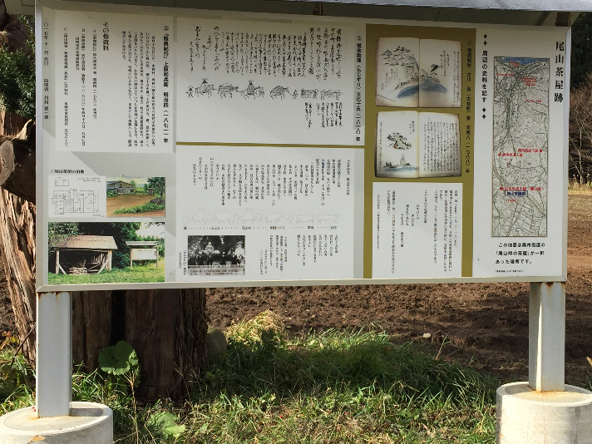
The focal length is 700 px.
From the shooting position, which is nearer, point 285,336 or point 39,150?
point 39,150

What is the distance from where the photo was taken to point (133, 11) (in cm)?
301

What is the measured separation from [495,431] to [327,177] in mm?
1653

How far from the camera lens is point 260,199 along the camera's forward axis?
3.11 metres

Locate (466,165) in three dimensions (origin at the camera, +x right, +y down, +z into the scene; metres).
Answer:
(0.79, -0.26, 3.20)

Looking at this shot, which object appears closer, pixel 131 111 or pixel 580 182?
pixel 131 111

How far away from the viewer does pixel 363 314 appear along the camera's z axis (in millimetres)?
6756

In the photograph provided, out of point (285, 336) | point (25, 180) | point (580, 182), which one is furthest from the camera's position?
point (580, 182)

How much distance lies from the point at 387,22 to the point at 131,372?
7.85ft

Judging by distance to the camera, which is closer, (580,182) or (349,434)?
(349,434)

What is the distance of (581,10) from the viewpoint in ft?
9.73

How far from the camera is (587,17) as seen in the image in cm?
3565

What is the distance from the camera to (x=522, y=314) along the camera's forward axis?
6874 millimetres

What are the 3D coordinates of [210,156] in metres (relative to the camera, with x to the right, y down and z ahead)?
(-0.37, -0.28, 3.08)

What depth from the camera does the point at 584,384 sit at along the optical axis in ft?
15.4

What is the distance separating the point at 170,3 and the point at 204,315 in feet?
7.07

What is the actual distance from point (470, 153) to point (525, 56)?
1.75 feet

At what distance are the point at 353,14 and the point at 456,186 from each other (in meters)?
0.99

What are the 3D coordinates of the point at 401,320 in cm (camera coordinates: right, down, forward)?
(100, 93, 658)

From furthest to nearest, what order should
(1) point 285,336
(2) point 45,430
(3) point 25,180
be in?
(1) point 285,336 → (3) point 25,180 → (2) point 45,430

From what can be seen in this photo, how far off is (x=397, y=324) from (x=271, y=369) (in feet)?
7.28

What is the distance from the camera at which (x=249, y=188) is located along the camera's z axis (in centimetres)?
311

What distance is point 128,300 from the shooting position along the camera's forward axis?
4.24m
